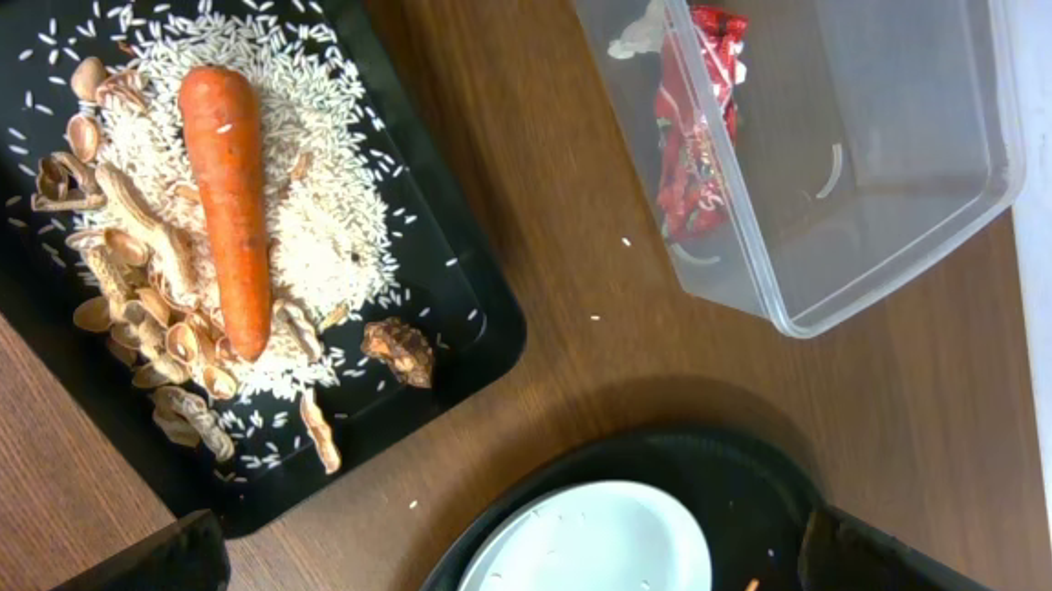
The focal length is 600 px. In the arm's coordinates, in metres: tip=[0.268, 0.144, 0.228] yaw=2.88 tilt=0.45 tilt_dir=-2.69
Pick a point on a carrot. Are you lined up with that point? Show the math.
Carrot: pixel (218, 97)
Going straight down, the gripper lands at: (364, 324)
Error right in the image ≈ -0.060 m
Error up in the image ≈ 0.103 m
Image right, in the arm's axes = (cos(yaw), sin(yaw)) = (cos(2.88), sin(2.88)) = (-0.966, 0.259)
Image up, in the arm's axes = (-sin(yaw), cos(yaw)) = (-0.259, -0.966)
Move = error right × image right + error up × image up = -0.060 × (-0.966, 0.259) + 0.103 × (-0.259, -0.966) = (0.031, -0.115) m
Goal = tip + move = (0.268, 0.144) + (0.031, -0.115) = (0.299, 0.029) m
Distance to move = √(0.031² + (-0.115)²) = 0.119 m
Lined up (within 0.02 m)? 0.119 ≥ 0.02, so no
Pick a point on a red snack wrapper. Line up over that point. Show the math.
Red snack wrapper: pixel (690, 198)
Going straight down, the gripper lands at: (364, 324)
Error right in the image ≈ 0.165 m
Error up in the image ≈ 0.067 m
Image right, in the arm's axes = (cos(yaw), sin(yaw)) = (cos(2.88), sin(2.88)) = (-0.966, 0.259)
Image up, in the arm's axes = (-sin(yaw), cos(yaw)) = (-0.259, -0.966)
Move = error right × image right + error up × image up = 0.165 × (-0.966, 0.259) + 0.067 × (-0.259, -0.966) = (-0.177, -0.022) m
Goal = tip + move = (0.268, 0.144) + (-0.177, -0.022) = (0.091, 0.122) m
Distance to move = √((-0.177)² + (-0.022)²) = 0.178 m
Lined up already (within 0.02 m)? 0.178 ≥ 0.02, so no
